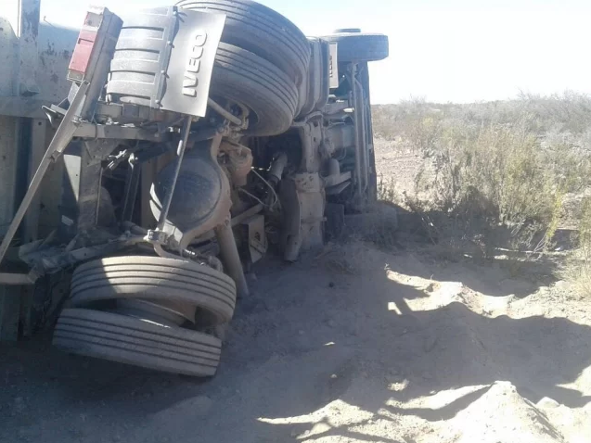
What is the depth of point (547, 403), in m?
3.494
